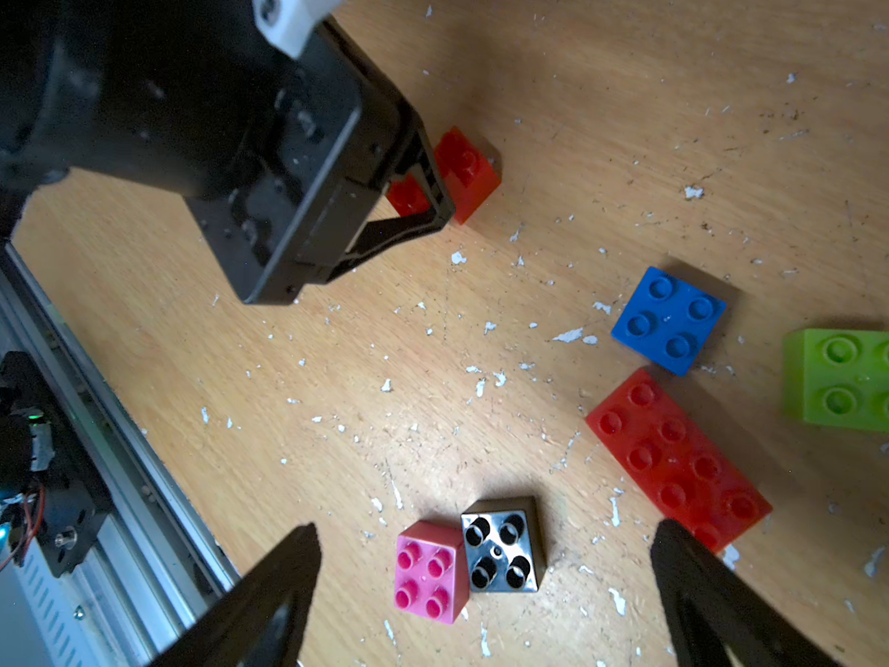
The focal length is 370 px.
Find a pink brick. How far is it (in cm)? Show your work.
Location: (430, 549)
Endpoints: (396, 570), (467, 574)
Apparent size = sqrt((467 - 396)^2 + (574 - 570)^2) = 71 px
Actual size: about 3.4 cm
Distance = focal length * actual size / apparent size = 370 * 3.4 / 71 = 17.7 cm
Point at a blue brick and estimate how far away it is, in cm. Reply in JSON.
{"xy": [667, 320], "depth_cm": 15.0}
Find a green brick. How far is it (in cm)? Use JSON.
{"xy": [853, 373], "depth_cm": 12.9}
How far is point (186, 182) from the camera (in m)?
0.093
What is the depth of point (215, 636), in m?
0.065
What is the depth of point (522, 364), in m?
0.189
